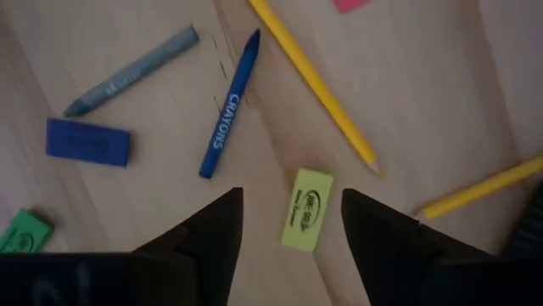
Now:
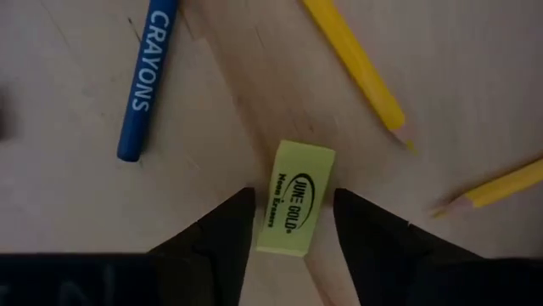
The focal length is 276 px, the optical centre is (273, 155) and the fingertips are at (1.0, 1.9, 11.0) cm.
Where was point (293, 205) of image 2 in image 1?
[306, 211]
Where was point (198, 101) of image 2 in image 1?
[250, 144]
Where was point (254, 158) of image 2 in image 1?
[282, 181]
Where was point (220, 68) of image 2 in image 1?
[263, 125]
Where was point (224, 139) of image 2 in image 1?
[264, 168]
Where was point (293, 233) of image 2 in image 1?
[306, 231]
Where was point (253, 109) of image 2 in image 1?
[282, 150]
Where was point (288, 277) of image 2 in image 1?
[301, 268]
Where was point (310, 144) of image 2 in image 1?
[318, 171]
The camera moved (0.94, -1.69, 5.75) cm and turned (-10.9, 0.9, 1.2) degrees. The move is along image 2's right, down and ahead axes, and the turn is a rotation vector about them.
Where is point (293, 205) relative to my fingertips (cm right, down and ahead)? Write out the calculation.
Same point in image 1: (306, 211)
Lens distortion: small
Corrected for the turn = (306, 211) rotated by (10.9, -0.9, -1.2) degrees = (302, 157)
Disparity in y = 157 - 205 = -48 px
Pixels from centre = 157 - 155 = 2 px
Depth = (focal length * move down - pixels from centre * move ahead) / disparity = (276 * (-1.69) - 2 * 5.75) / (-48) = (-466.44 - 11.5) / (-48) = -477.94 / (-48) = 10.0 cm
Right of the camera = (x - centre x) * depth / focal length = (293 - 273) * 10.0 / 276 = 0.7 cm
Down from the camera = (y - centre y) * depth / focal length = (205 - 155) * 10.0 / 276 = 1.8 cm
From the fingertips = (right, down, depth) - fingertips = (0.7, 1.8, 10.0) - (1.0, 1.9, 11.0) = (-0.3, -0.1, -1.0) cm
Between the fingers? yes
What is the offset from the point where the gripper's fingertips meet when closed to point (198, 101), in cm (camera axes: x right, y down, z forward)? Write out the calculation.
Same point in image 1: (250, 144)
Lens distortion: small
Corrected for the turn = (250, 144) rotated by (10.9, -0.9, -1.2) degrees = (244, 91)
Disparity in x = 244 - 198 = 46 px
Pixels from centre = 244 - 273 = -29 px
Depth = (focal length * move right - pixels from centre * move ahead) / disparity = (276 * 0.94 - (-29) * 5.75) / 46 = (259.44 - (-166.75)) / 46 = 426.19 / 46 = 9.3 cm
Right of the camera = (x - centre x) * depth / focal length = (198 - 273) * 9.3 / 276 = -2.5 cm
Down from the camera = (y - centre y) * depth / focal length = (101 - 155) * 9.3 / 276 = -1.8 cm
From the fingertips = (right, down, depth) - fingertips = (-2.5, -1.8, 9.3) - (1.0, 1.9, 11.0) = (-3.5, -3.7, -1.7) cm
Between the fingers? no
